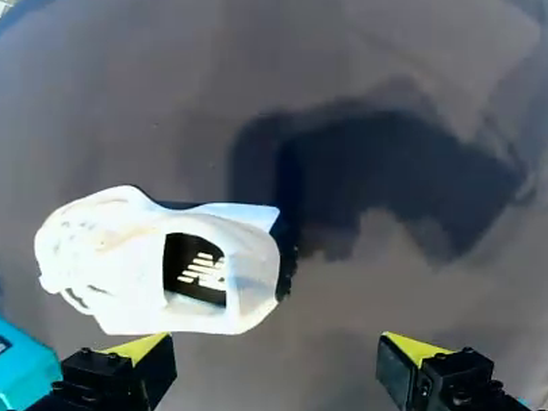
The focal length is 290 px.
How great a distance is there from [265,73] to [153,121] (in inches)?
4.75

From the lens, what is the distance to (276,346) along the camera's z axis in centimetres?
27.6

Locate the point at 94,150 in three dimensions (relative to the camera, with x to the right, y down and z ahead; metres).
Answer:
(-0.204, -0.066, 0.276)

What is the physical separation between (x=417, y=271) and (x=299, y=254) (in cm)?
11.9

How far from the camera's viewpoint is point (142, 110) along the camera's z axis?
0.870 ft

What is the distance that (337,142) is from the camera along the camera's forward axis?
249 millimetres

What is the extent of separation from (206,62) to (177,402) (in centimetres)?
41.1

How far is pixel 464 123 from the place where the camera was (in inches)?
9.12

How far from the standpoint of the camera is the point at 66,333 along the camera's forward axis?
0.315 metres

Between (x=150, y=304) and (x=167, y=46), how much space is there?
9.95 inches

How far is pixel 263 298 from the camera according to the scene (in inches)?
6.76

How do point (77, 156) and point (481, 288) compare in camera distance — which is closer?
point (481, 288)

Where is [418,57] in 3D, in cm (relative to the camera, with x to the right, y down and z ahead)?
(14.1, -15.0, 23.0)

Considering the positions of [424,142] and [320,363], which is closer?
[424,142]

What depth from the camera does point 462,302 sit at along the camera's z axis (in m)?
0.248

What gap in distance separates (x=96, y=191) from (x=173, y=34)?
0.631 feet

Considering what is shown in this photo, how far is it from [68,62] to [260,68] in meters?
0.265

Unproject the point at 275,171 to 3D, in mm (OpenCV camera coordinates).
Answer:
(1, -31, 257)

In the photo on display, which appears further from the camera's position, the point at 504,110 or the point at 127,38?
the point at 127,38

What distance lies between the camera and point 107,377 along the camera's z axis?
0.188 feet

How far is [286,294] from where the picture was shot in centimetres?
26.7
